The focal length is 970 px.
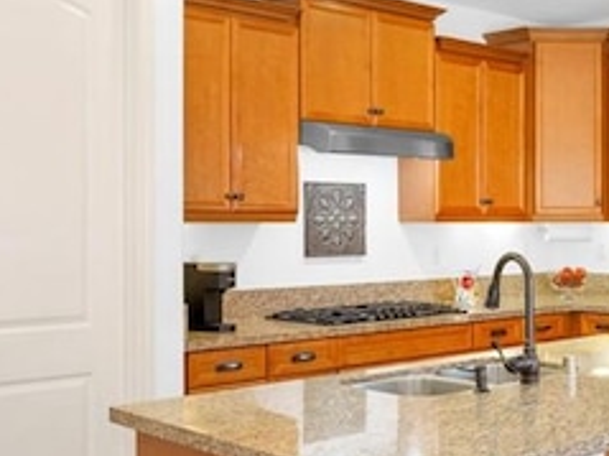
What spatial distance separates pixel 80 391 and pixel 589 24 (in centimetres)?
403

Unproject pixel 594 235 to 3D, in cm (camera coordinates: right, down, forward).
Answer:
(190, 5, 616)

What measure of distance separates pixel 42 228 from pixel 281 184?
1.24 metres

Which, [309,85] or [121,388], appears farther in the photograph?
[309,85]

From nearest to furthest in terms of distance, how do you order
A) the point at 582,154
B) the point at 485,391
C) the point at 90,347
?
the point at 485,391 < the point at 90,347 < the point at 582,154

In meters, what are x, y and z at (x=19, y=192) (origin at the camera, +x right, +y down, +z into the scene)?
(-0.98, -0.13, 3.74)

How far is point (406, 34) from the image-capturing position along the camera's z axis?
5115 millimetres

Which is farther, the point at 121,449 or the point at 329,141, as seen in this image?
the point at 329,141

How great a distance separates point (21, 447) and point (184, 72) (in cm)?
165

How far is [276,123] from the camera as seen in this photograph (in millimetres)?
4664

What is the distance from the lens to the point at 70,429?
384cm

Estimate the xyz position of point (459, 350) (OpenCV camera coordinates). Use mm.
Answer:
(815, 643, 5049)

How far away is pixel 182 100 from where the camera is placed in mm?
4030

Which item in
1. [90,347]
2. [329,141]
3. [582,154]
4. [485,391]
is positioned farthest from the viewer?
[582,154]

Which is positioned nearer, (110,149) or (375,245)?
(110,149)

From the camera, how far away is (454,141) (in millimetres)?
5476

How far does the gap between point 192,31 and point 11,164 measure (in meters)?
1.07

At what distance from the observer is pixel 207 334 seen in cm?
430

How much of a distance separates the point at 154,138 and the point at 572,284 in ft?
10.4

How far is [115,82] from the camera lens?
393 centimetres

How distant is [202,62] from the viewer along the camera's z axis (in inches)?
174

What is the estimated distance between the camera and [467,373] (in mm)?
2874

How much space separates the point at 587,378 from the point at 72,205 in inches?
81.0
